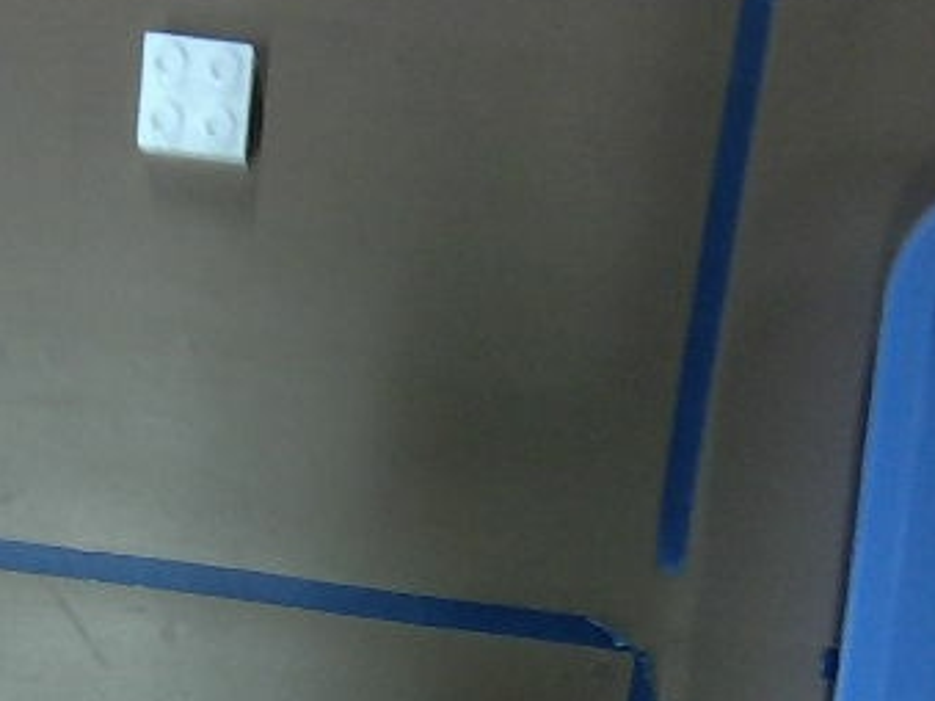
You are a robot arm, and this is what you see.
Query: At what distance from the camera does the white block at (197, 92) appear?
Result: 348 mm or so.
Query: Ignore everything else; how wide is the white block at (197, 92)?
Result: That'd be about 30 mm.
